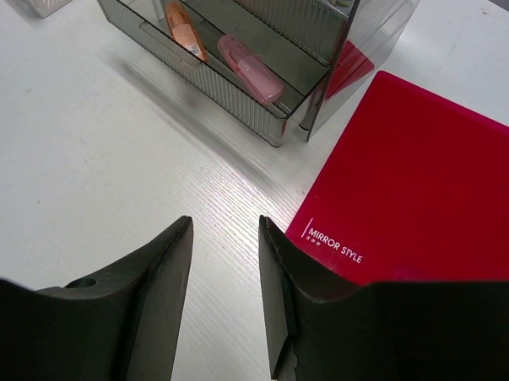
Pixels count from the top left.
Question: Assuming x increases rightward, does the red notebook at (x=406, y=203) have a smaller x-coordinate than the image's centre pixel? Answer in JSON.
Answer: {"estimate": "no"}

Question: If this photo were flipped left to right, which half would the red notebook appear in, right or left? Answer in JSON.
Answer: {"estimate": "left"}

Question: Starting at the pink marker at (x=262, y=82) in the picture, which horizontal direction leads away from the orange marker at (x=185, y=34), right or left? Answer in JSON.
Answer: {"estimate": "right"}

Question: Looking at this photo, which side of the orange marker at (x=185, y=34) holds the pink marker at (x=262, y=82), right or left? Answer in JSON.
Answer: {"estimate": "right"}

